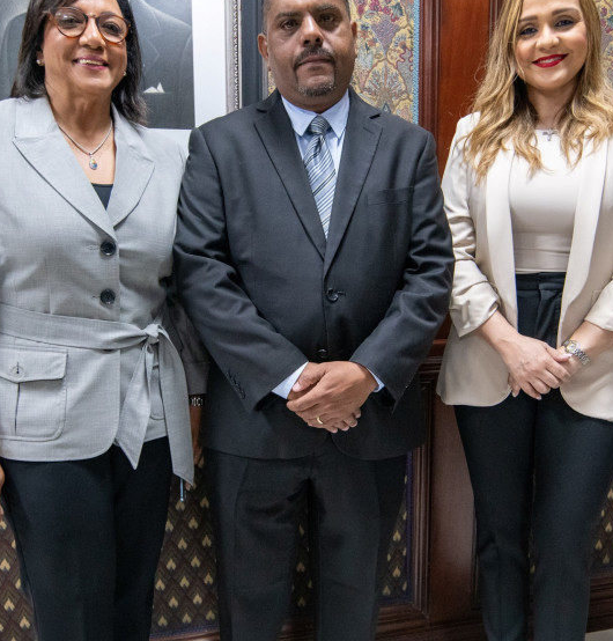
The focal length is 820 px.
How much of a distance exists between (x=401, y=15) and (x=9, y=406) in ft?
4.80

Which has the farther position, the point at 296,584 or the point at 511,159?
the point at 296,584

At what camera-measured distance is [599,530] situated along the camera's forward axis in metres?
2.64

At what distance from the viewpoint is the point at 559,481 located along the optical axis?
1.92 metres

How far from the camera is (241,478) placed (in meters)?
1.82

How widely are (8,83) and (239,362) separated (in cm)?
93

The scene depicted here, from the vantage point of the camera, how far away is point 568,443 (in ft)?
6.26

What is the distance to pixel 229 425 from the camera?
5.97 ft

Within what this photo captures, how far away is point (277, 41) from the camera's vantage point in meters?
1.81

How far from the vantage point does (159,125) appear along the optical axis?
6.99 ft

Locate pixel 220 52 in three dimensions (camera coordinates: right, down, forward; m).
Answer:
(-0.22, -0.67, 2.14)

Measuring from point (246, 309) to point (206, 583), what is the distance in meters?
1.01

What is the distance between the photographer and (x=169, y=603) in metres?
2.31

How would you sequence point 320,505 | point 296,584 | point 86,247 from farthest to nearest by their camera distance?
point 296,584
point 320,505
point 86,247

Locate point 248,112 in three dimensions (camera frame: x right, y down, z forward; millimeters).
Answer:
(-130, -461, 1873)

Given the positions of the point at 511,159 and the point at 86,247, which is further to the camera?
the point at 511,159

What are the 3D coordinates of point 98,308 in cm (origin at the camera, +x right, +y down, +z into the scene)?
(-41, -2, 163)

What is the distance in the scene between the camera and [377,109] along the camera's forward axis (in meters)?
1.91

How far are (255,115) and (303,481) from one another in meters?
0.83

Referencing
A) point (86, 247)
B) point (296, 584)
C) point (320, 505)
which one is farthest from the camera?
point (296, 584)

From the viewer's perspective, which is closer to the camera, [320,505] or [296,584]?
[320,505]

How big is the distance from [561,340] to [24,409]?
3.85 feet

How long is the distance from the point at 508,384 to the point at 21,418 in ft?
3.57
